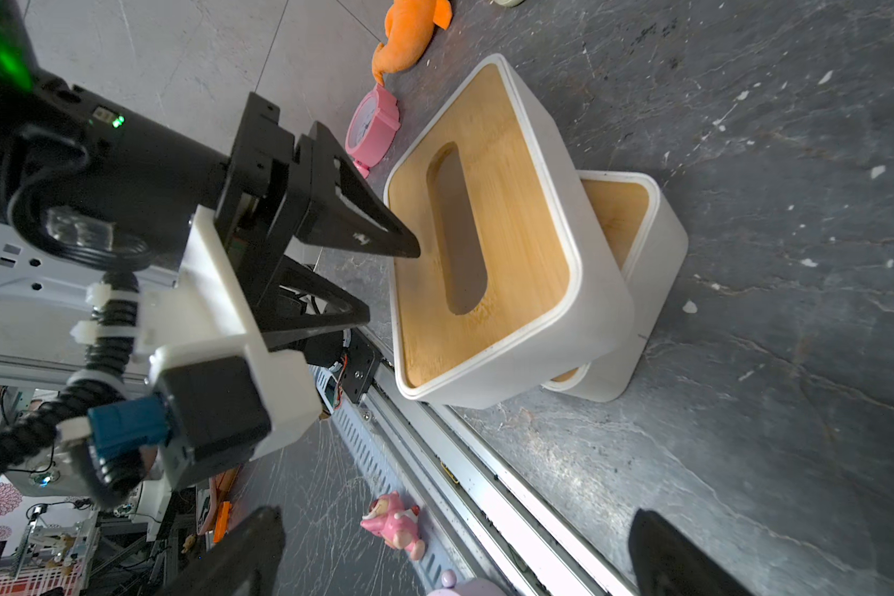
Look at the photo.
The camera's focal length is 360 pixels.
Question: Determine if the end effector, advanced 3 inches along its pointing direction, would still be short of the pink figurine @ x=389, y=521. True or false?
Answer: True

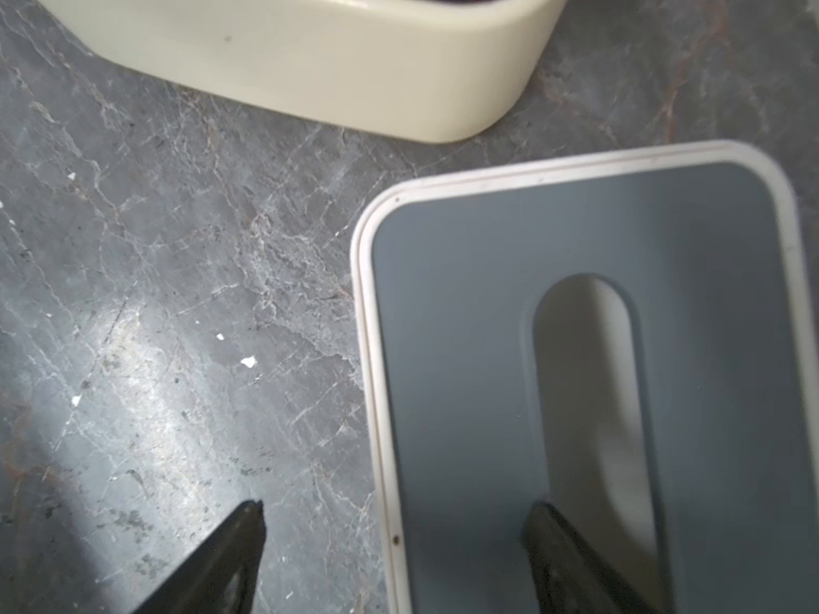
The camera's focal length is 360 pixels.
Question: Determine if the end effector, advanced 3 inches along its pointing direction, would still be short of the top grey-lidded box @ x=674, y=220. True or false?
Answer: False

